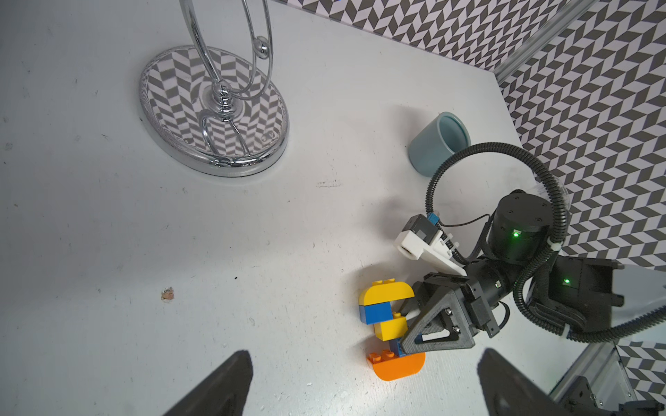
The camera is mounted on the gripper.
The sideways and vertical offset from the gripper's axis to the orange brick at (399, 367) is 5.6 cm right and 17.1 cm down.
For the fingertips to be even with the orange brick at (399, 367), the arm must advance 10.5 cm.
